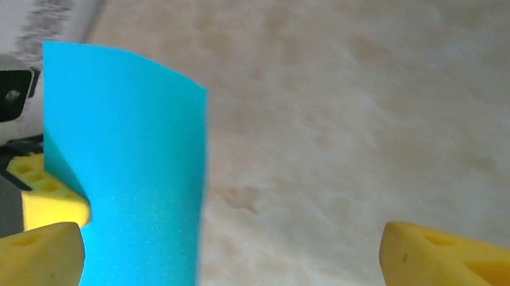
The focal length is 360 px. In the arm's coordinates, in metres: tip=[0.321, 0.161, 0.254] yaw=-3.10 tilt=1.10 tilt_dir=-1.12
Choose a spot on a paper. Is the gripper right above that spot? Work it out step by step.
Paper: at (133, 184)
Spot straight below the gripper: (433, 278)
Offset right in the picture: about -0.107 m
Offset up in the picture: about 0.045 m
Picture right, in the arm's axes = (cos(yaw), sin(yaw)) = (cos(-3.10), sin(-3.10)) = (-0.999, -0.042)
Picture up, in the arm's axes = (-sin(yaw), cos(yaw)) = (0.042, -0.999)
Move = offset right * picture right + offset up * picture up = -0.107 * (-0.999, -0.042) + 0.045 * (0.042, -0.999) = (0.109, -0.040) m
Goal = tip + move = (0.321, 0.161) + (0.109, -0.040) = (0.430, 0.121) m
Length of the move = sqrt(0.109^2 + (-0.040)^2) = 0.116 m
Lined up (within 0.02 m)? 0.116 >= 0.02, so no
